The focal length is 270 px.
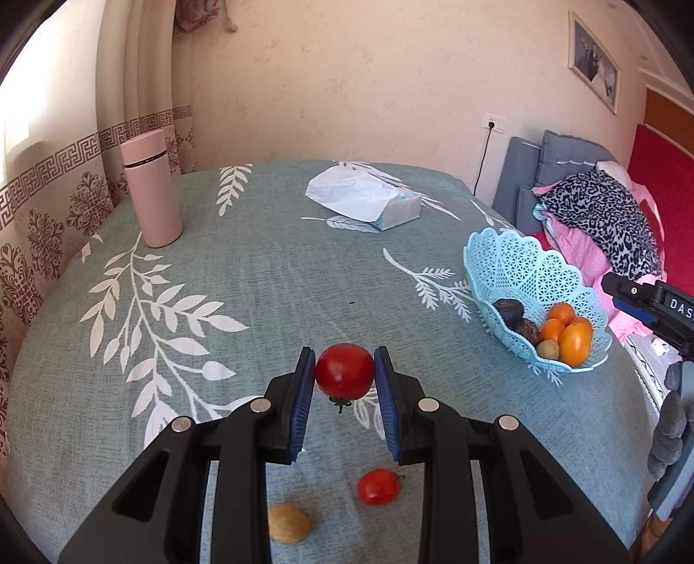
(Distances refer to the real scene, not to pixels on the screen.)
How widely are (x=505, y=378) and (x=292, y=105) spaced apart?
3.839 feet

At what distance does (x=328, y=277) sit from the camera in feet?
0.960

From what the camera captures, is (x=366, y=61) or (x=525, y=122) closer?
(x=366, y=61)

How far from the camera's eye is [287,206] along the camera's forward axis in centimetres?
40.4

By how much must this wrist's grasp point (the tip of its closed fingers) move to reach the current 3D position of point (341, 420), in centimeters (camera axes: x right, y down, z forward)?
(-0.2, 6.4, 4.8)

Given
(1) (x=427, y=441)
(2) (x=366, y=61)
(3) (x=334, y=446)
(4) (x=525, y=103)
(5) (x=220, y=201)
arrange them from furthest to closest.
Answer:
(4) (x=525, y=103)
(2) (x=366, y=61)
(5) (x=220, y=201)
(3) (x=334, y=446)
(1) (x=427, y=441)

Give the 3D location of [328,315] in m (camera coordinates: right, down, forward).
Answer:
(-0.015, 0.028, 0.254)

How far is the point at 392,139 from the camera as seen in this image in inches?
44.41

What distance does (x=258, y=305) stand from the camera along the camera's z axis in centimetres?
25.5

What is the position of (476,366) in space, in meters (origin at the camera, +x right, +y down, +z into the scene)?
(0.123, 0.075, 0.221)

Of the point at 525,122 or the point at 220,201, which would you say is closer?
the point at 220,201

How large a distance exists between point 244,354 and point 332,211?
26.8 centimetres

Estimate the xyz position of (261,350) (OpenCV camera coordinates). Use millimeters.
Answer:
(-71, 55, 217)

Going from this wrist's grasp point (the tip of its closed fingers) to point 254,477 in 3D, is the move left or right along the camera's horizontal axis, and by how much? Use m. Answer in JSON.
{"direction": "left", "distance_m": 0.022}

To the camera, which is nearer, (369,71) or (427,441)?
(427,441)

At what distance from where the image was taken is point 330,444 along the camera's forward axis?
0.164 m

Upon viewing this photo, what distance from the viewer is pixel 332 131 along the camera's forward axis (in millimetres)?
1043

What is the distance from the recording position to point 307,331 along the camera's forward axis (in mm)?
238

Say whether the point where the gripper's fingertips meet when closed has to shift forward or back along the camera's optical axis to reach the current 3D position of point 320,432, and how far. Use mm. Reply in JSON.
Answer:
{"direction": "forward", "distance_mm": 40}

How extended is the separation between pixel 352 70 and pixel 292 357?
1.184 metres

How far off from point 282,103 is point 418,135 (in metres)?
0.669

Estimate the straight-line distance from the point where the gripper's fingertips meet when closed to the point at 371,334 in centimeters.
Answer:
11.5

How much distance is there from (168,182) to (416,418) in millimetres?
378

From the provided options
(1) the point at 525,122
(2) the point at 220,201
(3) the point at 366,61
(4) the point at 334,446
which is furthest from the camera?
(1) the point at 525,122

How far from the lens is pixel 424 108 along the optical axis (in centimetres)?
104.3

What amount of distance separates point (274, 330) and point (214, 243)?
6.57 inches

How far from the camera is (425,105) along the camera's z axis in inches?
40.62
